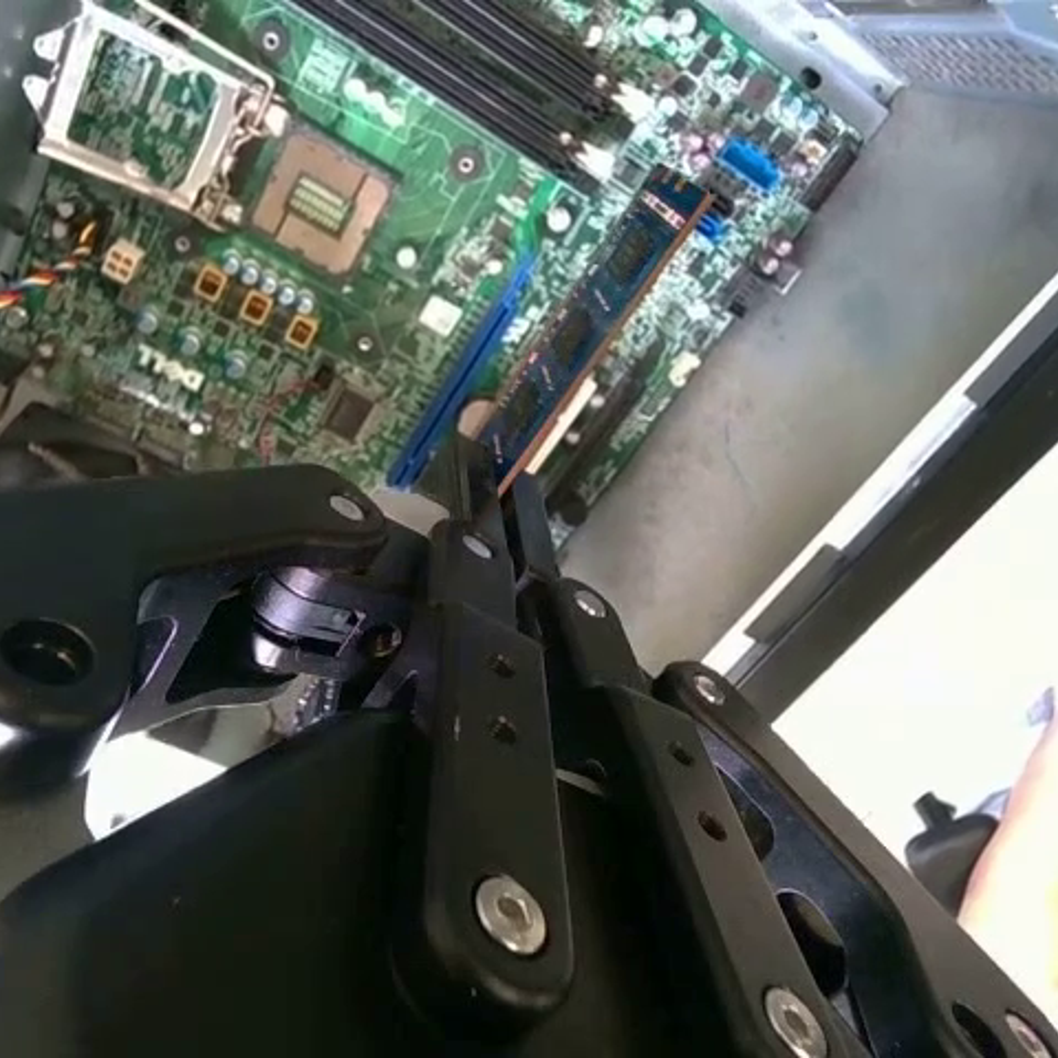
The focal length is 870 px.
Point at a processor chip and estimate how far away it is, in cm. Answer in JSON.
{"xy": [320, 208], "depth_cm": 31.0}
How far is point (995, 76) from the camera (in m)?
0.241
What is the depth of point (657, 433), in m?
0.358
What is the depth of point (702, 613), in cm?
28.6
